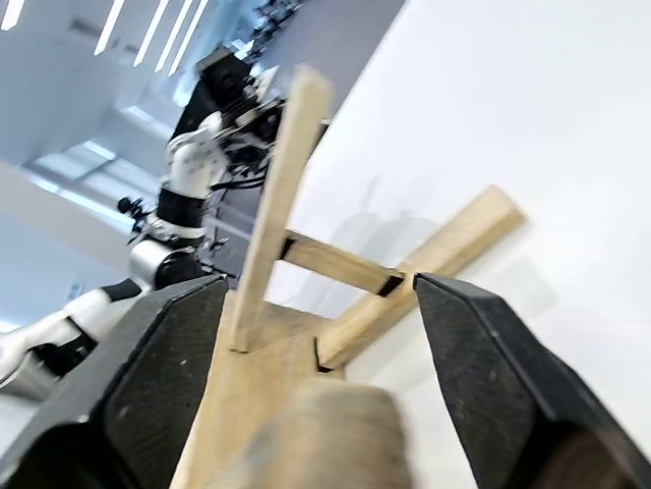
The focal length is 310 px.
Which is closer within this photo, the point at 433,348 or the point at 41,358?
the point at 433,348

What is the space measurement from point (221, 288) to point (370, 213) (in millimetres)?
348

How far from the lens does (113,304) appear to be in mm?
389

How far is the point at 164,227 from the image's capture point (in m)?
0.419

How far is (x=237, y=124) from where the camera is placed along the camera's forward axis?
371mm

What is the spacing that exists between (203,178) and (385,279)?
0.916 ft

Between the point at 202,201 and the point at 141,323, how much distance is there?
0.393 metres

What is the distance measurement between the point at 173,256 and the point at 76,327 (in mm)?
132

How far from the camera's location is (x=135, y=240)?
17.22 inches

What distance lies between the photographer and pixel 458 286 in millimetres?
81

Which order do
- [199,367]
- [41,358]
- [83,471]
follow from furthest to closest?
[41,358], [199,367], [83,471]

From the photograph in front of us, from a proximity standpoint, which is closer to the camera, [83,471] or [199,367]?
[83,471]

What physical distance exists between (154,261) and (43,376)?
6.57 inches

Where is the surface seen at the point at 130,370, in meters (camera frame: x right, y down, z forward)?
(-0.033, 0.018, 0.054)

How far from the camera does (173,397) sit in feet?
0.220

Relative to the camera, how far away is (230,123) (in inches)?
14.63

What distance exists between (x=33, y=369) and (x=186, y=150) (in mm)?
298

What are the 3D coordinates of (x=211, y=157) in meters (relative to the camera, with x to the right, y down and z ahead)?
(-0.143, -0.136, 0.396)

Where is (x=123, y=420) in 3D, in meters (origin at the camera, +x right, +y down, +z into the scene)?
(-0.033, 0.026, 0.051)

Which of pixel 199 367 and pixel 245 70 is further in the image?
pixel 245 70

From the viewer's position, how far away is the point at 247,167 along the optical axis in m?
0.405

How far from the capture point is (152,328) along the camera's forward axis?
6.2 cm

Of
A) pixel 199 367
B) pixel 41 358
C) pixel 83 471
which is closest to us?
pixel 83 471
